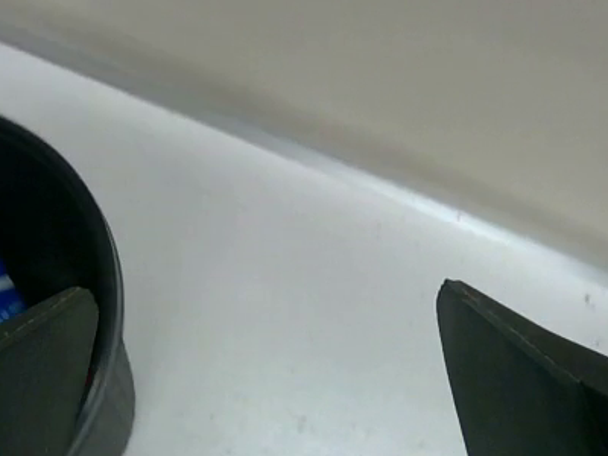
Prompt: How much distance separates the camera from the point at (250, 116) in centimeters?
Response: 63.7cm

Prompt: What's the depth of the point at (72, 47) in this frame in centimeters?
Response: 65.2cm

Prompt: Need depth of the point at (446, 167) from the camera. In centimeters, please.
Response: 58.7cm

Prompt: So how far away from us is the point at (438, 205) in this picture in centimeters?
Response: 62.5cm

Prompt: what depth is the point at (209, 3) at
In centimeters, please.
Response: 52.2cm

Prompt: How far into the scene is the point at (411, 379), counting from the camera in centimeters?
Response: 54.5cm

